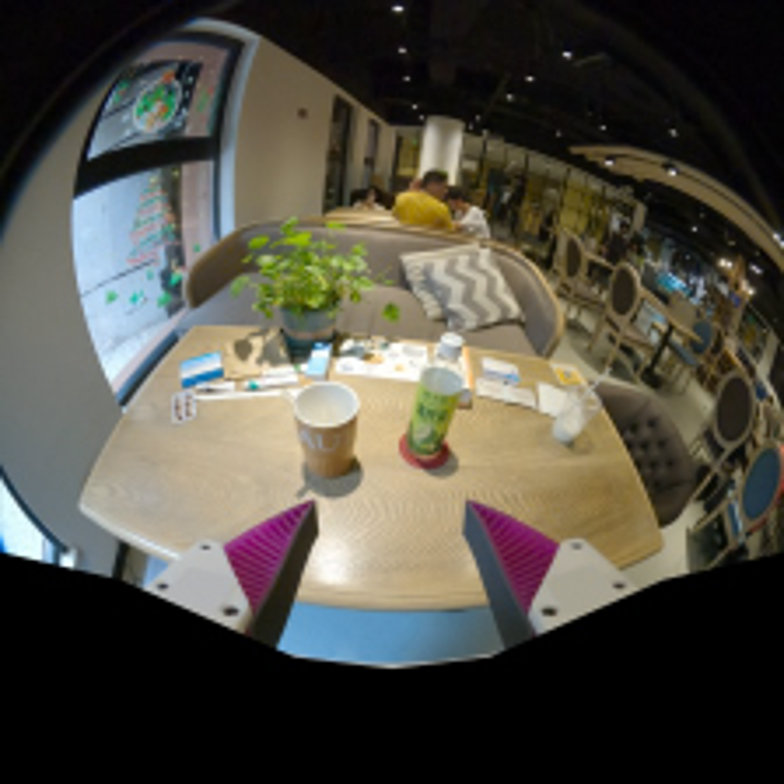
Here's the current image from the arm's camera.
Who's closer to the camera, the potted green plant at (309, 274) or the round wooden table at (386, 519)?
Going with the round wooden table.
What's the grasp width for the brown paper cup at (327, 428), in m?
I'd estimate 0.073 m.
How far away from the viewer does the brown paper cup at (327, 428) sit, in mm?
About 372 mm.
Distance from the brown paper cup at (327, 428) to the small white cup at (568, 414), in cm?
About 46.5 cm.
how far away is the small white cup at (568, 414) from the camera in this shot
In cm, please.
Approximately 54.1 cm.
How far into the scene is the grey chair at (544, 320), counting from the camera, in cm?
Somewhere near 126.4 cm.
